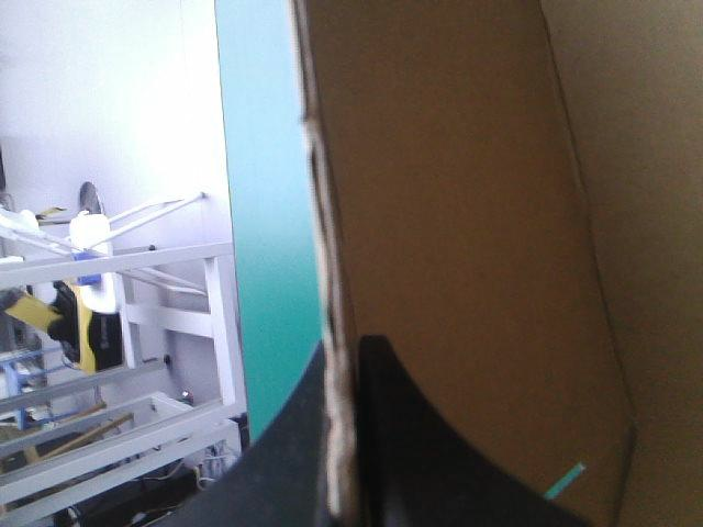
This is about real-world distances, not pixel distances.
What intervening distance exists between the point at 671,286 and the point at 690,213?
34mm

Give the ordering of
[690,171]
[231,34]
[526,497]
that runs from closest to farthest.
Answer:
[526,497], [690,171], [231,34]

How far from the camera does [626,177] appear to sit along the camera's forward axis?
262 mm

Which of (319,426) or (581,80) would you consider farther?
(581,80)

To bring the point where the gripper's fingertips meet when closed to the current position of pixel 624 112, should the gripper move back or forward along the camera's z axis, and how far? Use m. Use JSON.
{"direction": "forward", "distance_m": 0.141}

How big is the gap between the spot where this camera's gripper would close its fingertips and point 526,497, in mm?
61

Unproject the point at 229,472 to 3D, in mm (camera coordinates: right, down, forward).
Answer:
(-15, 31, 71)

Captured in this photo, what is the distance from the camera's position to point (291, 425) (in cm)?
8.2

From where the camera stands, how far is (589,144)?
0.27 metres

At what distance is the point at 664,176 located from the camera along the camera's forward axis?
0.25 metres

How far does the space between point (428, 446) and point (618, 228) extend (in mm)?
227

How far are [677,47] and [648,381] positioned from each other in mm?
154

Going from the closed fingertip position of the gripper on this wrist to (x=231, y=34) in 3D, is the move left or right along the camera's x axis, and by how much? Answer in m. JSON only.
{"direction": "left", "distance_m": 0.111}

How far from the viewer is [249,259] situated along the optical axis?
1.777ft

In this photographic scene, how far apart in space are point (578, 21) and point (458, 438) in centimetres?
25.8

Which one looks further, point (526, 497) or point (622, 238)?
point (622, 238)

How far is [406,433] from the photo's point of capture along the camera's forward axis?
79 mm

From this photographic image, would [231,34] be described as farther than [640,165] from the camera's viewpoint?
Yes

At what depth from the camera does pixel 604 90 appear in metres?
0.27

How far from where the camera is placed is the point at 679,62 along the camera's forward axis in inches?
9.59

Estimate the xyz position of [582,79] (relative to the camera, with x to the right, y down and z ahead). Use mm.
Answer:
(117, -78, 273)

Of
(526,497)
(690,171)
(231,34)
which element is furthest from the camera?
(231,34)

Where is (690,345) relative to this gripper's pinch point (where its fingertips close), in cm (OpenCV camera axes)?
(15.5, 1.8, 13.0)

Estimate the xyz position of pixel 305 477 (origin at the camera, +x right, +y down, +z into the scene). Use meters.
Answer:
(-0.005, 0.030, 0.069)

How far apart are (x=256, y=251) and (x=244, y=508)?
478 mm

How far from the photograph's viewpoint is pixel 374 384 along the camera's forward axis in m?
0.09

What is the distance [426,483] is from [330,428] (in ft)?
0.06
